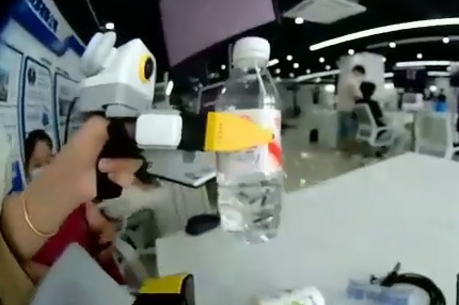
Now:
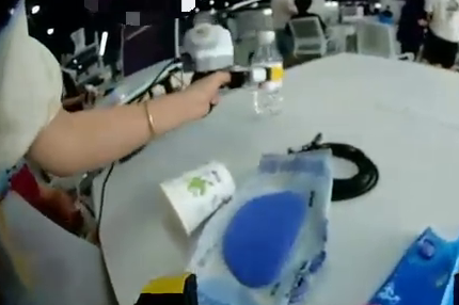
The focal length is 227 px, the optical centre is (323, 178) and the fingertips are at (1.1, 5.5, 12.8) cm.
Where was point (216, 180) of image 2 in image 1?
[311, 304]
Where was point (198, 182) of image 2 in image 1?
out of view
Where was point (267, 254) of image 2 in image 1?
out of view
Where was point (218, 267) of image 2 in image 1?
out of view
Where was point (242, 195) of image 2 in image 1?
out of view
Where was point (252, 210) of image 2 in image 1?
out of view
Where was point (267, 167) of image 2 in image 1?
[354, 293]
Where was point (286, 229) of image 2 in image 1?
out of view
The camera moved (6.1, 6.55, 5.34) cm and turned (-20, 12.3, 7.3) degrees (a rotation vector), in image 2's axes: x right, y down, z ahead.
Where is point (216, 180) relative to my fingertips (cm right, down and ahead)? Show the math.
Same point in image 1: (311, 304)
Lens distortion: too large to triangulate
Depth ≈ 23.2 cm
Right of the camera ≈ -12.0 cm
Down from the camera ≈ 0.3 cm
Offset = (right, down, depth) - fingertips = (-12.0, 0.3, 23.2) - (1.1, 5.5, 12.8) = (-13.1, -5.2, 10.4) cm
Between the fingers? no
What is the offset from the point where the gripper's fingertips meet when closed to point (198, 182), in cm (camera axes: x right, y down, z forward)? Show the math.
Same point in image 1: out of view, so can't triangulate
Depth ≈ 21.6 cm
Right of the camera ≈ -13.3 cm
Down from the camera ≈ 0.5 cm
Offset = (right, down, depth) - fingertips = (-13.3, 0.5, 21.6) - (1.1, 5.5, 12.8) = (-14.4, -5.0, 8.8) cm
Between the fingers? no
